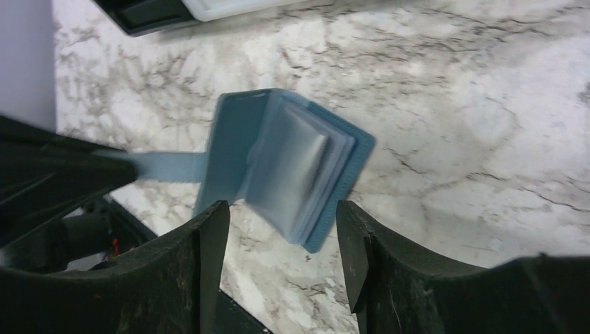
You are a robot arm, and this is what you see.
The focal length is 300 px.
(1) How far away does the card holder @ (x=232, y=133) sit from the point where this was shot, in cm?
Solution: 20.0 cm
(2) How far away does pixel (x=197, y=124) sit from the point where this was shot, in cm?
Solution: 30.9 cm
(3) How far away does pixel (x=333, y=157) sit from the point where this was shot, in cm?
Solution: 20.8 cm
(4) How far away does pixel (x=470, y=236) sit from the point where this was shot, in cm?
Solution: 17.1 cm
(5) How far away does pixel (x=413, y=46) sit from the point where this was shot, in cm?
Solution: 17.7 cm
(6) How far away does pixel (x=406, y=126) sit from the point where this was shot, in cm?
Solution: 18.5 cm
